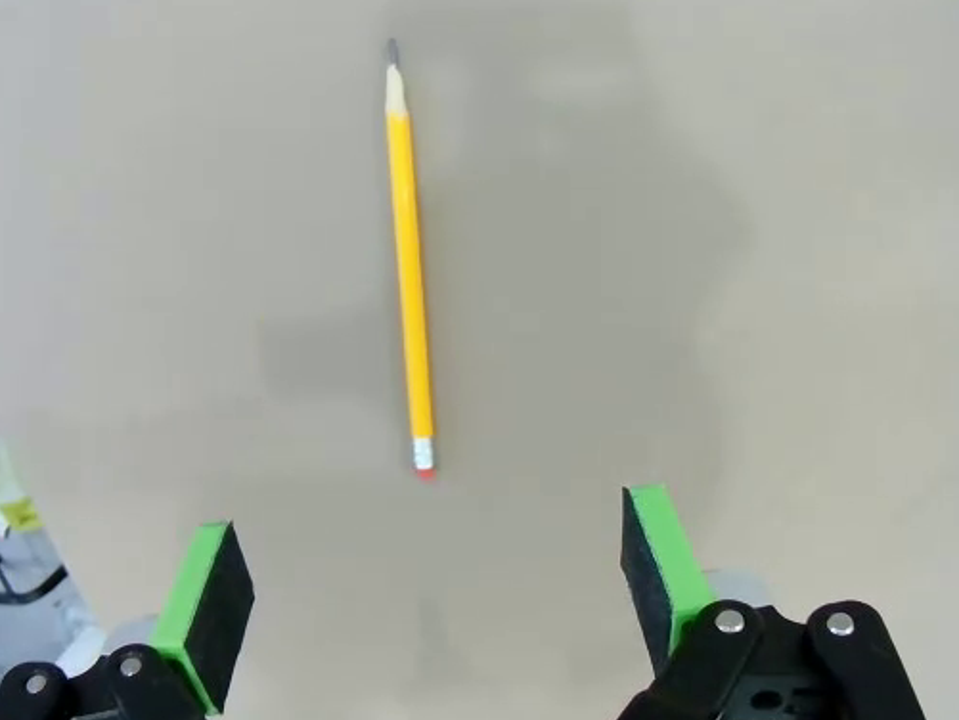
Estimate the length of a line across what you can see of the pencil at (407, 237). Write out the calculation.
True size ≈ 16.2 cm
Endpoints: (392, 41), (426, 478)
Size in pixels = √((426 − 392)² + (478 − 41)²) = 438 px
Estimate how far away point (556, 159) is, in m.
0.228
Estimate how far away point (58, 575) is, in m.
1.452
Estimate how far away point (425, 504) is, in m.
0.273
